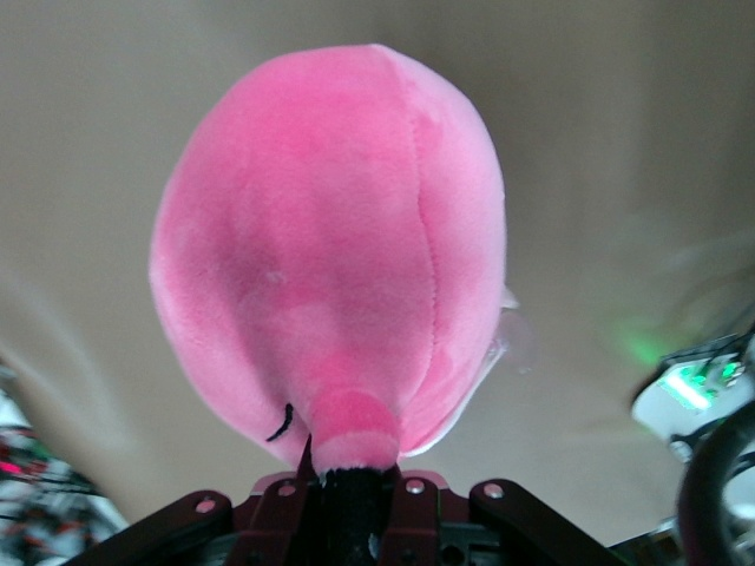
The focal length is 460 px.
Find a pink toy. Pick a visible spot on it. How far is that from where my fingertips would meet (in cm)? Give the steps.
Where the fingertips would meet: at (350, 451), depth ≈ 16.4 cm
Pink toy: at (326, 270), depth ≈ 14.2 cm
Forward = object depth − fingertip depth = 14.2 − 16.4 = -2.2 cm
Right of the fingertips ≈ -0.6 cm
Down from the fingertips ≈ -6.4 cm
Straight-line distance = √(forward² + right² + down²) = √((-2.2)² + (-0.6)² + (-6.4)²) = 6.8 cm
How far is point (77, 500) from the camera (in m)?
0.65
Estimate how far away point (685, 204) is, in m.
0.65
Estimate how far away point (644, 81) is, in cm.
53.4
